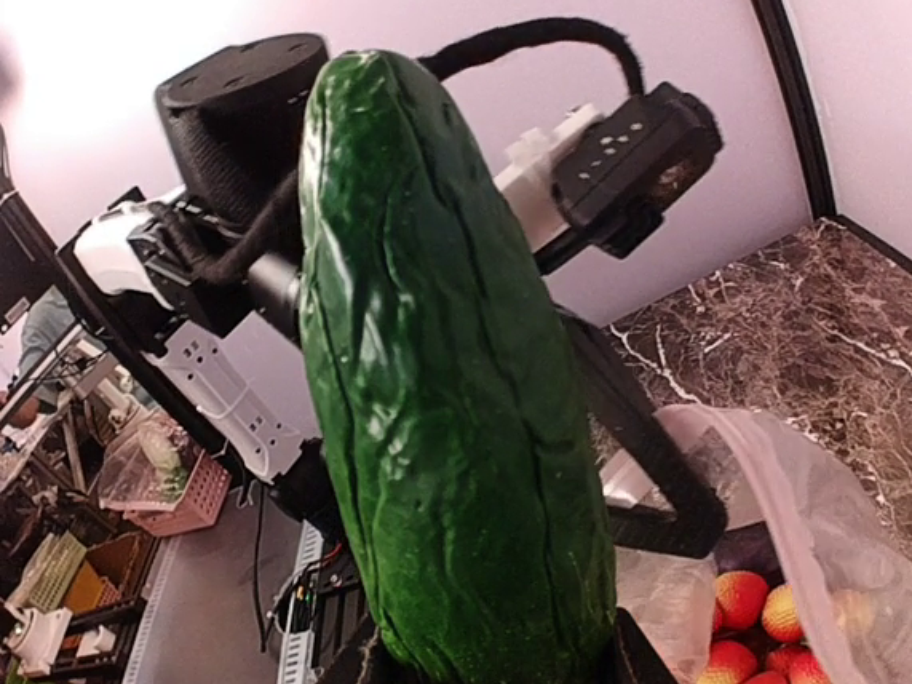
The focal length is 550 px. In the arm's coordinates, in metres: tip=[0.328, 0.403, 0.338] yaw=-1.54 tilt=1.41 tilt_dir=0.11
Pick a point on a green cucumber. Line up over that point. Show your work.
Green cucumber: at (444, 385)
Spot straight below the gripper: (498, 633)
Error right in the picture ≈ 0.020 m, ignoring height (the point only appears left of the landing spot because of the viewpoint)
Error up in the picture ≈ 0.004 m
Picture right, in the arm's axes = (cos(yaw), sin(yaw)) = (cos(-1.54), sin(-1.54)) = (0.031, -1.000)
Picture up, in the arm's axes = (-sin(yaw), cos(yaw)) = (1.000, 0.031)
Move = error right × picture right + error up × picture up = 0.020 × (0.031, -1.000) + 0.004 × (1.000, 0.031) = (0.005, -0.020) m
Target = tip + move = (0.328, 0.403) + (0.005, -0.020) = (0.333, 0.383) m
Distance to move = √(0.005² + (-0.020)²) = 0.021 m
Lined up before the move (within 0.02 m)? 0.021 ≥ 0.02, so no
